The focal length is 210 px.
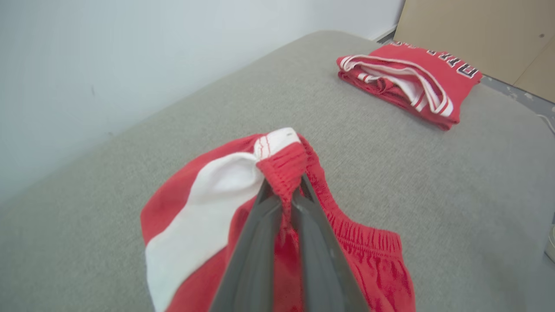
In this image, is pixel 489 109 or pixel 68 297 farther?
pixel 489 109

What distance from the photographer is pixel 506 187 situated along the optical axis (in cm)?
22.8

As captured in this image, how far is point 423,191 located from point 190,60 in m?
0.507

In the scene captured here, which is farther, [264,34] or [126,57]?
[264,34]

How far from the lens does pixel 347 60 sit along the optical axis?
30.1 centimetres

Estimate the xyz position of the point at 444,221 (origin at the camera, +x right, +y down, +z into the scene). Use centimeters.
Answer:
(16.7, 5.7, 20.4)

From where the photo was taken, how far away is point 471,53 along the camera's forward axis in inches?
34.02

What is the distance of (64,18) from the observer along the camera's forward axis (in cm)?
29.7

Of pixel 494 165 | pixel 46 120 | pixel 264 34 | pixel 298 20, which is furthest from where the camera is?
pixel 298 20

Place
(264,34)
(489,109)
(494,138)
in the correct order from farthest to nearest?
(264,34), (489,109), (494,138)

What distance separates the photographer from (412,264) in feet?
0.592

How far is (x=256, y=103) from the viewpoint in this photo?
305 millimetres

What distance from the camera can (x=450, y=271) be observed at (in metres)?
0.179

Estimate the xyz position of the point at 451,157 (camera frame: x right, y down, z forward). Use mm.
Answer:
(210, -7, 246)

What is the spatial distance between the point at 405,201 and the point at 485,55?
1090 millimetres

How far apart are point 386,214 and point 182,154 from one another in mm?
236

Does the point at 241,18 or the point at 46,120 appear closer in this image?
the point at 46,120

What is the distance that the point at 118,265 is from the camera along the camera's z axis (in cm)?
17.7

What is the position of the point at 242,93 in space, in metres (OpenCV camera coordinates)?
(-0.055, -0.110, 0.324)

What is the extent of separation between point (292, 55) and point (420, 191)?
1.060ft

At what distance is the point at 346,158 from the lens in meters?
0.239

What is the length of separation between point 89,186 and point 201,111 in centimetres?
16.5

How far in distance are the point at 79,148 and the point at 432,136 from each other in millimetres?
610
